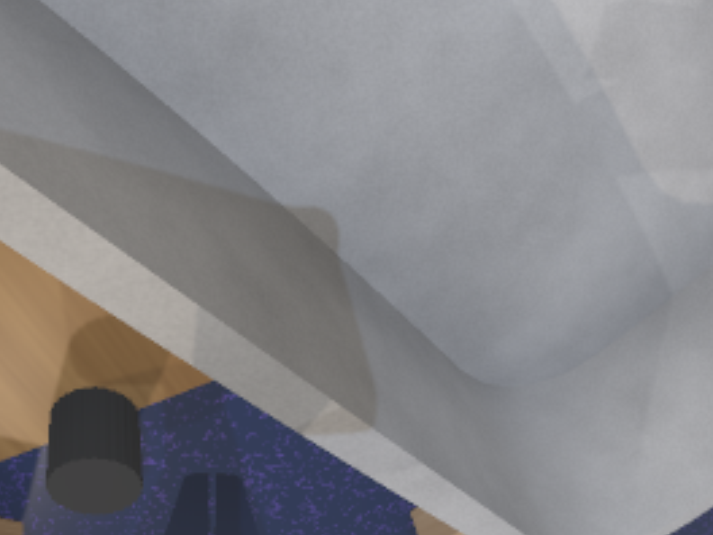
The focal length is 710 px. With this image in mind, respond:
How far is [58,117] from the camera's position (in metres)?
0.09

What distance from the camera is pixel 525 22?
13.8 centimetres

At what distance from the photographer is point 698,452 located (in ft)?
0.57

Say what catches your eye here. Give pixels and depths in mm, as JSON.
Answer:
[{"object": "cap", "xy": [93, 452], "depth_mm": 153}, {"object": "bin", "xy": [411, 17], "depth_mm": 132}]

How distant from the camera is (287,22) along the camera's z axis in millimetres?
126

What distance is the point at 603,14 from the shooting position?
14.2 cm

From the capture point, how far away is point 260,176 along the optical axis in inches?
5.66
